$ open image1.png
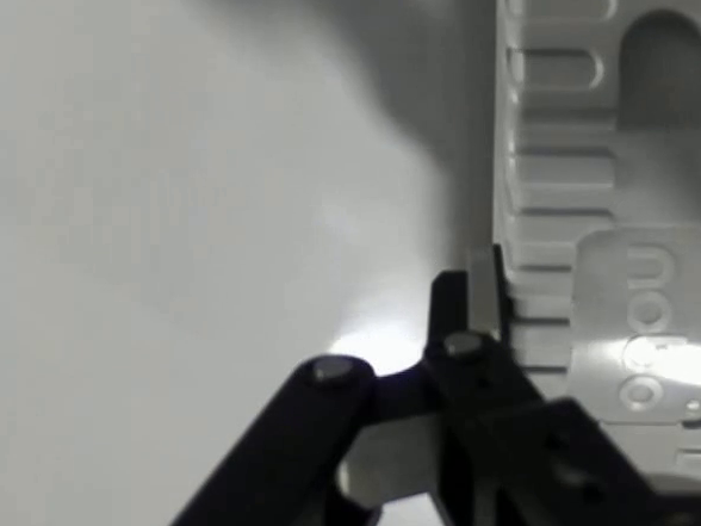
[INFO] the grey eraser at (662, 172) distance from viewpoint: 13.6 cm
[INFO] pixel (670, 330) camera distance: 14.5 cm
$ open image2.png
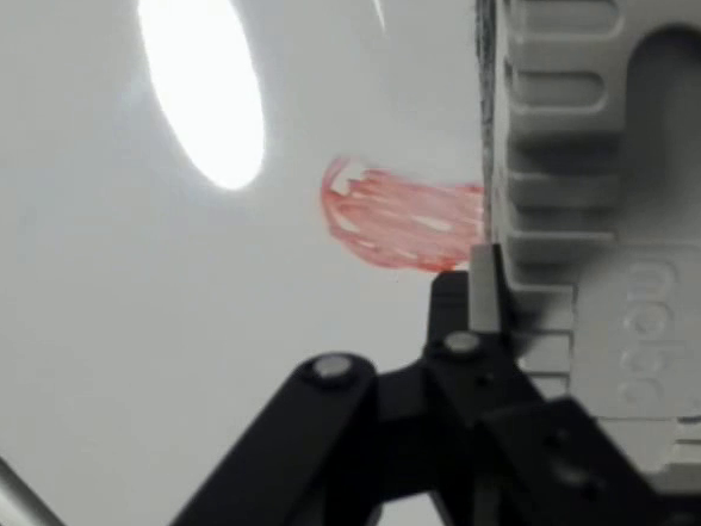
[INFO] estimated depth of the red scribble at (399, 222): 19.6 cm
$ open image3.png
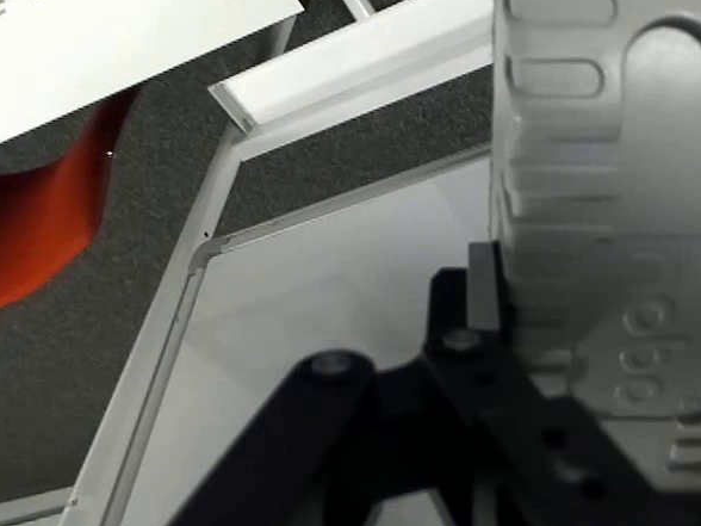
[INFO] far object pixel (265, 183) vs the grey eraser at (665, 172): pixel (265, 183)
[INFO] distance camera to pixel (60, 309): 249.7 cm
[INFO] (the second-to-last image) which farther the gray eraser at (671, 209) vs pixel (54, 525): pixel (54, 525)
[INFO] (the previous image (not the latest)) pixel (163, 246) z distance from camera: 21.0 cm
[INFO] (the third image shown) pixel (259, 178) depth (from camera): 203.1 cm
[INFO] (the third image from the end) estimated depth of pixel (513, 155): 13.8 cm
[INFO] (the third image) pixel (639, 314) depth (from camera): 14.6 cm
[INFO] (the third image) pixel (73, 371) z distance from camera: 272.3 cm
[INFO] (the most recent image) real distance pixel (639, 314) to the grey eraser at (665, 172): 2.8 cm
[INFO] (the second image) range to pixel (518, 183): 13.7 cm
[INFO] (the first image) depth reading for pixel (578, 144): 13.6 cm
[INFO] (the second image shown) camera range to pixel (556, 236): 14.1 cm
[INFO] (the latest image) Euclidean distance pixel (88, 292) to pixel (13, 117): 150.5 cm
